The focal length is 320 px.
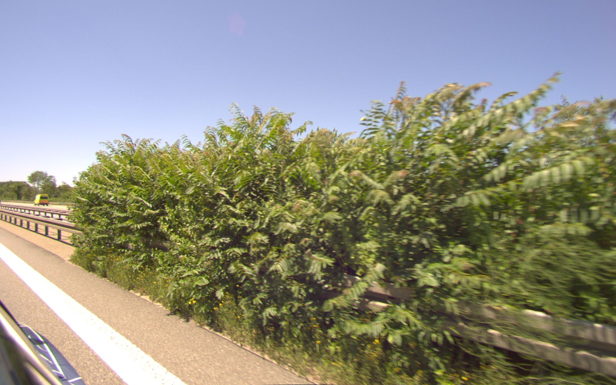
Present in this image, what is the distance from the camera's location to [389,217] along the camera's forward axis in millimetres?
2748

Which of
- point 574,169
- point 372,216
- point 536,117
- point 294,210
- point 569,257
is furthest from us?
point 294,210

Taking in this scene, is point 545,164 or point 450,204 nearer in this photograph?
point 545,164

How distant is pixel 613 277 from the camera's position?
5.99ft

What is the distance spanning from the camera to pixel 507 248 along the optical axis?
83.1 inches

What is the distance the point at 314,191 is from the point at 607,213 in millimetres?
2309

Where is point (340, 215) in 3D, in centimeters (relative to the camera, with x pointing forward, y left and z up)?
(263, -30, -20)

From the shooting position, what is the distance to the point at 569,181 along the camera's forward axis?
6.12 feet

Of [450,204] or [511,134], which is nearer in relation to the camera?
[511,134]

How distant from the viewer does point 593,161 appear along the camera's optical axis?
183 centimetres

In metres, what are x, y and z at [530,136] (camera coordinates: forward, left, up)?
(1.98, -1.40, 0.33)

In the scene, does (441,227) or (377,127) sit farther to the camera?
(377,127)

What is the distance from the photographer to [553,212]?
2.02m

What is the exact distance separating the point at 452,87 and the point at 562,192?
3.70 feet

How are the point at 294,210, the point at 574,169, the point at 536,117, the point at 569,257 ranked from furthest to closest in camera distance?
the point at 294,210
the point at 536,117
the point at 569,257
the point at 574,169

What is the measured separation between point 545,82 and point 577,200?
0.86m

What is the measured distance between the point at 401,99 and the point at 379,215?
1341 mm

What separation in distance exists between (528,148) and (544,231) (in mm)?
572

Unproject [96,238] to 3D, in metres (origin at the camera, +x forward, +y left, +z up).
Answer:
(11.61, 7.50, -1.67)

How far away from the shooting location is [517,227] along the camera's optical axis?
2.10m

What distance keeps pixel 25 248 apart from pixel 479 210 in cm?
1159

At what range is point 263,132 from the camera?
4.64 m

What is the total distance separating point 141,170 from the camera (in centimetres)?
623
